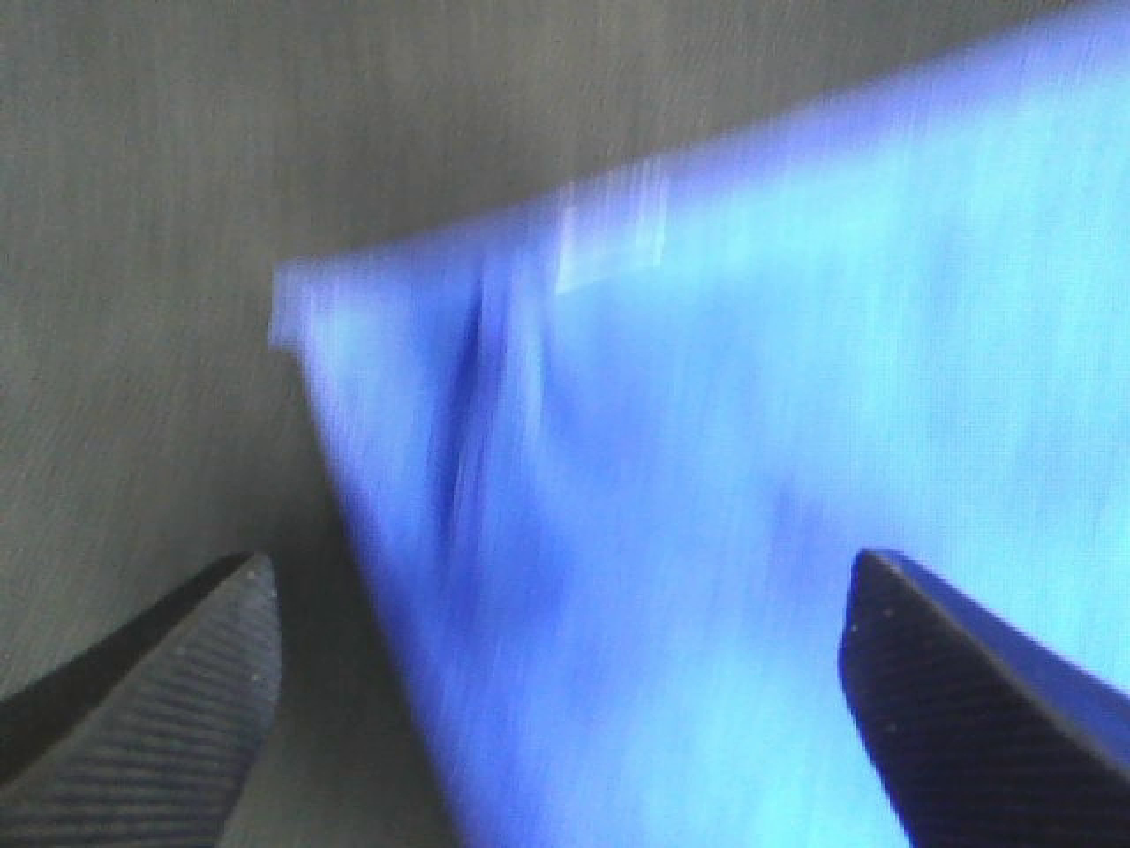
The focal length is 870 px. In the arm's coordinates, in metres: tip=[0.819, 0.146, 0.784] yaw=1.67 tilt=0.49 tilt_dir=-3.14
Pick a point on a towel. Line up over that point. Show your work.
Towel: pixel (705, 530)
Going straight down, the gripper lands at: (539, 576)
Offset right in the picture ≈ 0.034 m
Offset up in the picture ≈ 0.010 m
Picture right, in the arm's axes = (cos(yaw), sin(yaw)) = (cos(1.67), sin(1.67)) = (-0.099, 0.995)
Picture up, in the arm's axes = (-sin(yaw), cos(yaw)) = (-0.995, -0.099)
Move = offset right * picture right + offset up * picture up = 0.034 * (-0.099, 0.995) + 0.010 * (-0.995, -0.099) = (-0.013, 0.033) m
Goal = tip + move = (0.819, 0.146) + (-0.013, 0.033) = (0.806, 0.179) m
Distance to move = sqrt((-0.013)^2 + 0.033^2) = 0.035 m
Lined up before moving (within 0.02 m)? 0.035 >= 0.02, so no
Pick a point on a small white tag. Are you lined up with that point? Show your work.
Small white tag: pixel (610, 246)
Going straight down, the gripper lands at: (539, 576)
Offset right in the picture ≈ 0.014 m
Offset up in the picture ≈ 0.070 m
Picture right, in the arm's axes = (cos(yaw), sin(yaw)) = (cos(1.67), sin(1.67)) = (-0.099, 0.995)
Picture up, in the arm's axes = (-sin(yaw), cos(yaw)) = (-0.995, -0.099)
Move = offset right * picture right + offset up * picture up = 0.014 * (-0.099, 0.995) + 0.070 * (-0.995, -0.099) = (-0.071, 0.007) m
Goal = tip + move = (0.819, 0.146) + (-0.071, 0.007) = (0.748, 0.153) m
Distance to move = sqrt((-0.071)^2 + 0.007^2) = 0.071 m
Lined up (within 0.02 m)? 0.071 >= 0.02, so no
